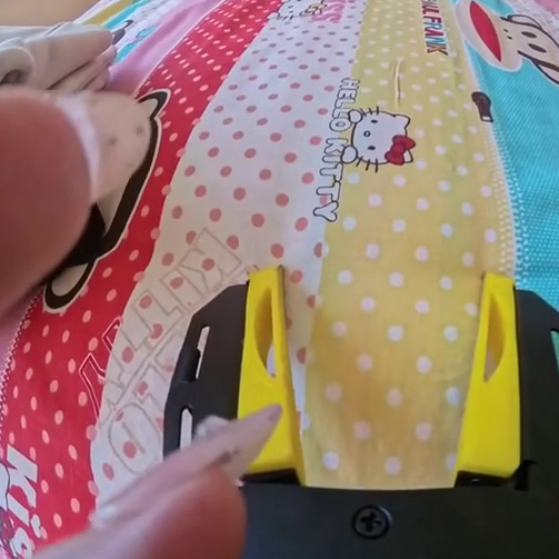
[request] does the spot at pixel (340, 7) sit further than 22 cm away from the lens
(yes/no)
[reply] Yes
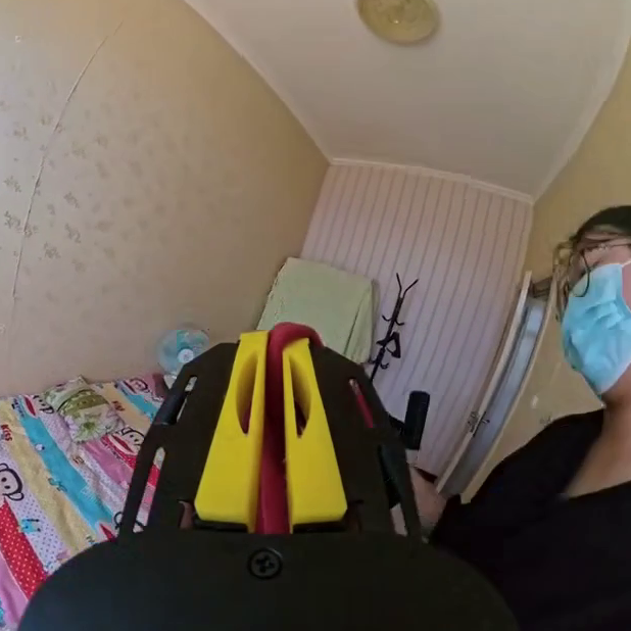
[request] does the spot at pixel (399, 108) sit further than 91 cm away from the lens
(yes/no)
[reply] Yes
